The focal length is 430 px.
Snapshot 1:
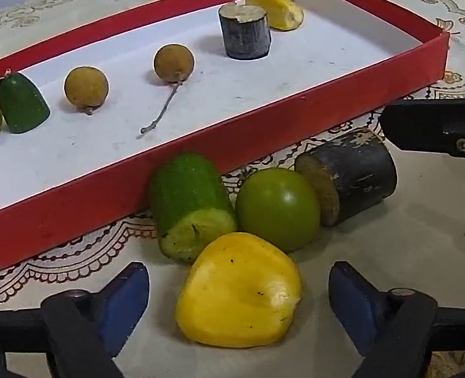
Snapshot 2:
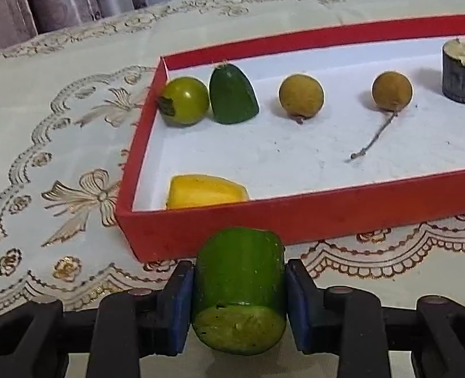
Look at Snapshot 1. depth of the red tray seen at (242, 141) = 20.9 cm
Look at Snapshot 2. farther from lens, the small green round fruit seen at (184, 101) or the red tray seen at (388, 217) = the small green round fruit
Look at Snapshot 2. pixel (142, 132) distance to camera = 26.0 cm
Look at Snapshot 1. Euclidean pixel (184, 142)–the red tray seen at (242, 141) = 3.2 cm
